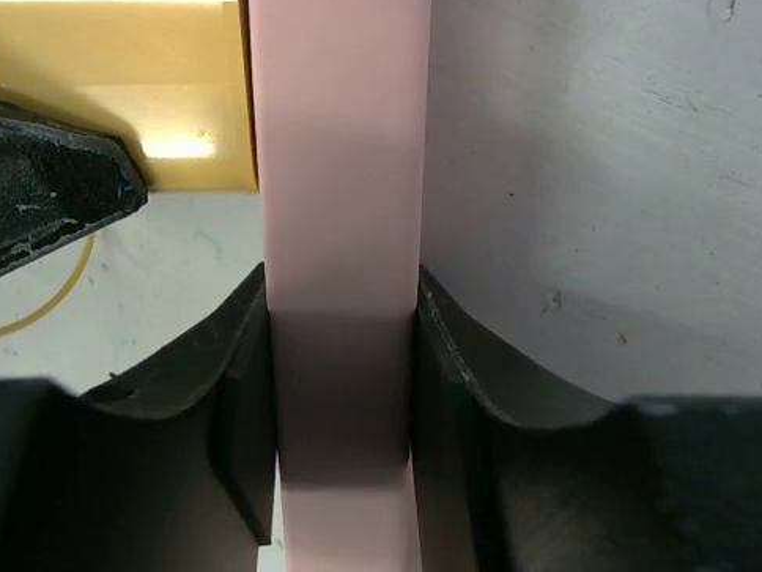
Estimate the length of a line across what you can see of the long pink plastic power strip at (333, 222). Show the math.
Physical size ≈ 2.5 cm
Endpoints: (265, 222), (419, 222)
Apparent size = 419 − 265 = 154 px
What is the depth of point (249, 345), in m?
0.093
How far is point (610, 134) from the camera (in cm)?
11.1
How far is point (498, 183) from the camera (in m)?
0.127
